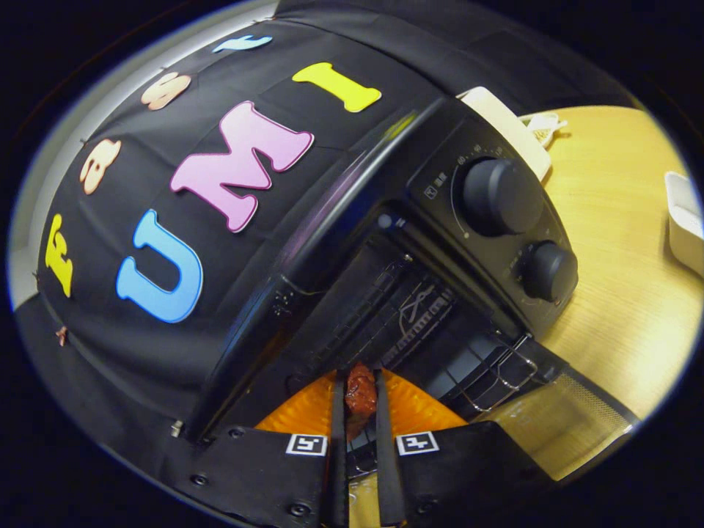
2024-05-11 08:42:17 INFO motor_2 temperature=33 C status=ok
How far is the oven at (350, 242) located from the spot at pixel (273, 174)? Approx. 611 mm.
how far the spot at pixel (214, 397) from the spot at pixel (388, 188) Approx. 138 mm.
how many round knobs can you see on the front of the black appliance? two
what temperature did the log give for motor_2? 33 c
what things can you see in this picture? a black toaster oven, colorful letters, black cloth, a wooden table, a white container, gripper fingers
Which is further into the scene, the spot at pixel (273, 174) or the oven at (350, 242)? The spot at pixel (273, 174).
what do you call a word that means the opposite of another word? an antonym
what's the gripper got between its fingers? a small reddish-brown lump, looks like food
